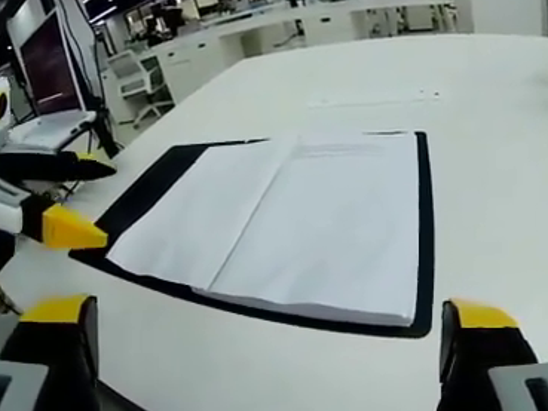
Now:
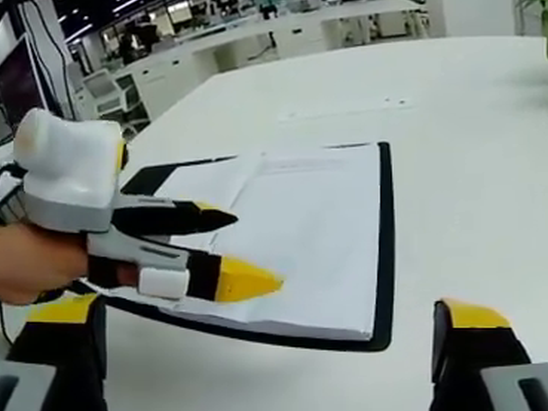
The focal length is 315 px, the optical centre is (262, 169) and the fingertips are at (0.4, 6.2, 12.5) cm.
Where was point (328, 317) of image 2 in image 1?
[370, 302]
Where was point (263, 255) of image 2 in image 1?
[300, 239]
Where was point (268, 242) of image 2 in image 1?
[304, 225]
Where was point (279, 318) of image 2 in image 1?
[319, 301]
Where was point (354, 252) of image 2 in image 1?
[394, 239]
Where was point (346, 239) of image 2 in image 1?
[386, 225]
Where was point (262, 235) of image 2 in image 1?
[298, 218]
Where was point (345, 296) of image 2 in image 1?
[386, 282]
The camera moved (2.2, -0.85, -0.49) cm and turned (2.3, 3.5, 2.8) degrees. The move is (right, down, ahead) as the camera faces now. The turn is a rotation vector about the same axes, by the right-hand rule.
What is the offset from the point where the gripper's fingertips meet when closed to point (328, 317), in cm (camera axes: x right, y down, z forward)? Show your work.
Match in image 1: (370, 302)
Lens distortion: too large to triangulate
Depth by eye ≈ 22.7 cm
Right of the camera ≈ 5.3 cm
Down from the camera ≈ 11.8 cm
From the fingertips = (right, down, depth) - fingertips = (5.3, 11.8, 22.7) - (0.4, 6.2, 12.5) = (4.9, 5.6, 10.2) cm
Between the fingers? no
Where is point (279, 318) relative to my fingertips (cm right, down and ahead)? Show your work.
Match in image 1: (319, 301)
Lens distortion: too large to triangulate
Depth by eye ≈ 24.0 cm
Right of the camera ≈ 1.4 cm
Down from the camera ≈ 12.3 cm
From the fingertips = (right, down, depth) - fingertips = (1.4, 12.3, 24.0) - (0.4, 6.2, 12.5) = (1.0, 6.1, 11.5) cm
Between the fingers? no
